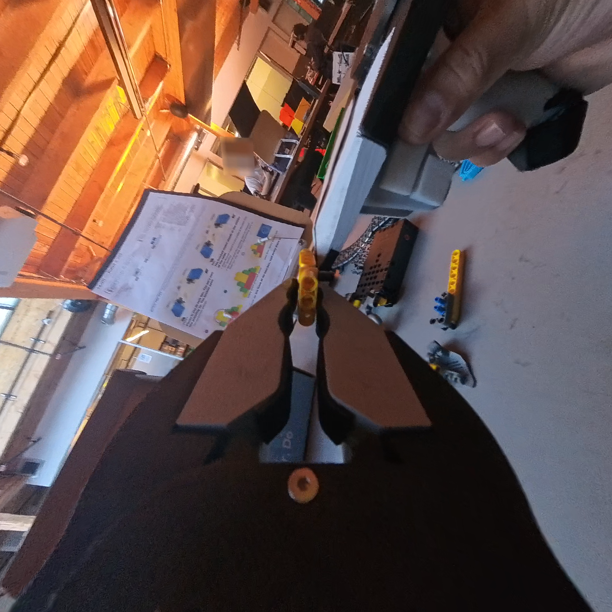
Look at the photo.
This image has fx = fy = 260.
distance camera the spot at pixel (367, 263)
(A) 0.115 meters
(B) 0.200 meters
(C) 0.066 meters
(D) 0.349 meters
D
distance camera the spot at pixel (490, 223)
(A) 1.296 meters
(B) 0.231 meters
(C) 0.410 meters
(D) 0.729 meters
B
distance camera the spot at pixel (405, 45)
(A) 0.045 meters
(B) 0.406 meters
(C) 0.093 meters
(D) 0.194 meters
C
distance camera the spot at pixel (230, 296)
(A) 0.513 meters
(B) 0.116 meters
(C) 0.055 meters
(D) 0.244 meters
A
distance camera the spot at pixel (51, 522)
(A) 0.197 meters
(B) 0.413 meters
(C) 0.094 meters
B
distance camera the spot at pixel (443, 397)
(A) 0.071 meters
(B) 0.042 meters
A
